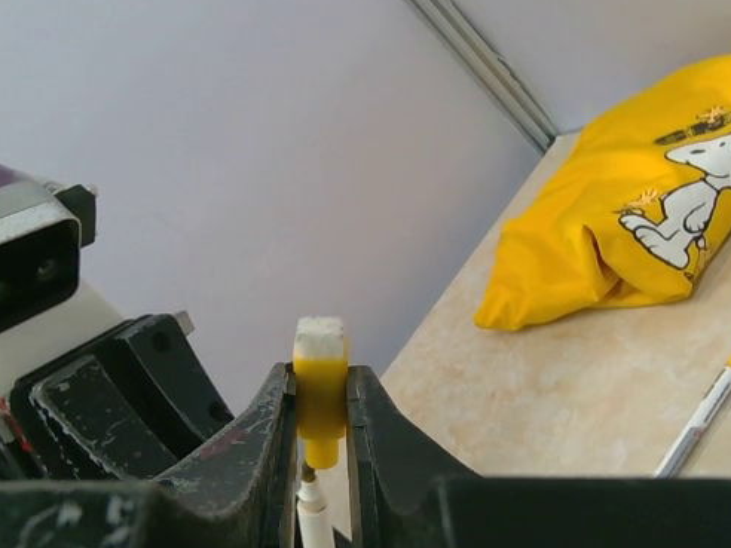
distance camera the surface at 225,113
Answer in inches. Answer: 28.1 inches
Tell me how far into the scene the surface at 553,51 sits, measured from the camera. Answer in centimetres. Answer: 76.3 centimetres
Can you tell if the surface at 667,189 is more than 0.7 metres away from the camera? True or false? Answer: false
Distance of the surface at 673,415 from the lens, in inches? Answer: 15.4 inches
